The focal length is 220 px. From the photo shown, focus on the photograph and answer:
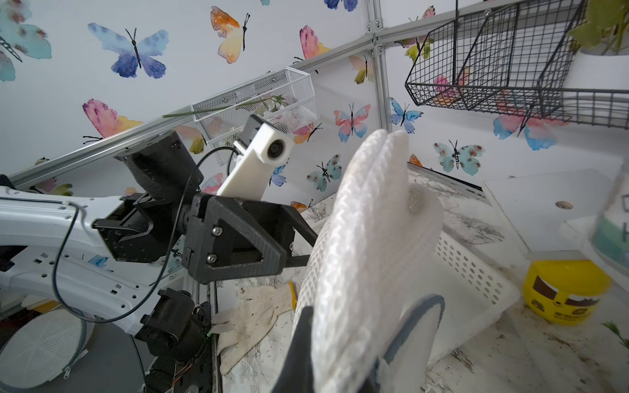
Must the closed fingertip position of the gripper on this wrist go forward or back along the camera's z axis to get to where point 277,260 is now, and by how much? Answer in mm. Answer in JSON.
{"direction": "forward", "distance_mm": 54}

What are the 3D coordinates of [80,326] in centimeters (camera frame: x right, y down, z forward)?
(-60.3, 31.3, 56.1)

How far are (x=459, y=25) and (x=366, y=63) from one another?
310mm

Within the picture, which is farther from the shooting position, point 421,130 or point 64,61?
point 421,130

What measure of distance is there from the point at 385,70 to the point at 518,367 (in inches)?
29.28

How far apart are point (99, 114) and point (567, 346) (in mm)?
953

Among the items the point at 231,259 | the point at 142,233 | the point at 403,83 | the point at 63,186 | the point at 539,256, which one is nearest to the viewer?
the point at 231,259

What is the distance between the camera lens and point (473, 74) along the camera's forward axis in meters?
0.477

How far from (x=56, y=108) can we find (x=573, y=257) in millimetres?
929

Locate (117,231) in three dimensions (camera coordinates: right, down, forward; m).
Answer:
(-0.216, 0.037, 0.238)

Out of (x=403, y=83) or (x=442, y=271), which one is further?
(x=403, y=83)

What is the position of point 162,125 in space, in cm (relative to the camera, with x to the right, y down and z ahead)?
(-37.2, -15.8, 53.4)

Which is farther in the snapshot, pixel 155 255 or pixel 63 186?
pixel 63 186

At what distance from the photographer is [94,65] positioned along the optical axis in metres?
0.478

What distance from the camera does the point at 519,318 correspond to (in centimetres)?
35.1

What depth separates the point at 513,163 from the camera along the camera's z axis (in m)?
0.526

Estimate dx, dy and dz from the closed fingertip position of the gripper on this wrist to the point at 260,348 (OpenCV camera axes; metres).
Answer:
(-0.113, 0.239, 0.351)

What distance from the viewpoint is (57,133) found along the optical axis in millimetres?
485

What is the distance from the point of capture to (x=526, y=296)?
353mm

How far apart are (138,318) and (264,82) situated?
53.4 centimetres

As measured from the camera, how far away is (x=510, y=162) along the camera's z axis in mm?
531

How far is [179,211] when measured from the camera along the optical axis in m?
0.221

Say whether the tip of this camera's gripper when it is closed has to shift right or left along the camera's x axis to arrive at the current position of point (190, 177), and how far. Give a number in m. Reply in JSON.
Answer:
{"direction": "left", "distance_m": 0.127}

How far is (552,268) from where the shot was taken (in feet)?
0.963

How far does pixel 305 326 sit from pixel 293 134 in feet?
2.275

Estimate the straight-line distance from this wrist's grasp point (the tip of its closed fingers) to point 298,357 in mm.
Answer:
32

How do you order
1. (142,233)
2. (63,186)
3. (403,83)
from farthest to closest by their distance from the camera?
(403,83)
(63,186)
(142,233)
